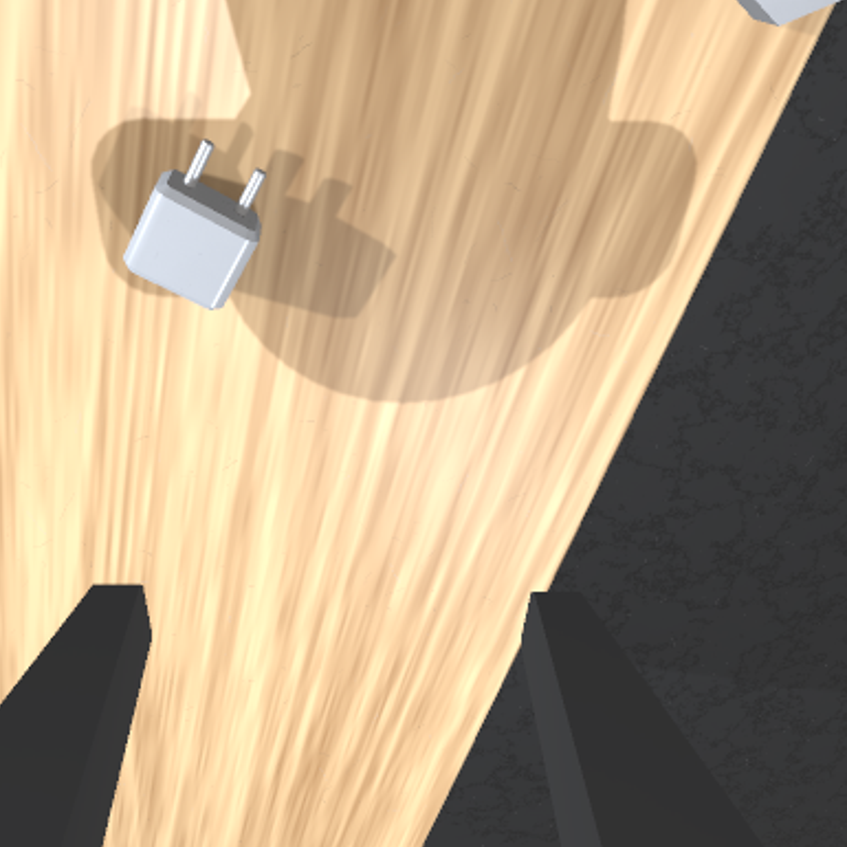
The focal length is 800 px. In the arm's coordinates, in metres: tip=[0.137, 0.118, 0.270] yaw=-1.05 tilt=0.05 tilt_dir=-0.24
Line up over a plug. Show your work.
Plug: at (194, 234)
Going straight down, the gripper lands at: (322, 199)
Gap right in the image ≈ -0.043 m
Gap up in the image ≈ -0.004 m
Image right, in the arm's axes = (cos(yaw), sin(yaw)) = (cos(-1.05), sin(-1.05)) = (0.498, -0.867)
Image up, in the arm's axes = (-sin(yaw), cos(yaw)) = (0.867, 0.498)
Move = gap right × image right + gap up × image up = -0.043 × (0.498, -0.867) + (-0.004) × (0.867, 0.498) = (-0.025, 0.035) m
Target = tip + move = (0.137, 0.118) + (-0.025, 0.035) = (0.112, 0.153) m
Distance to move = √((-0.025)² + 0.035²) = 0.043 m
Lined up to begin with (within 0.02 m)? 0.043 ≥ 0.02, so no
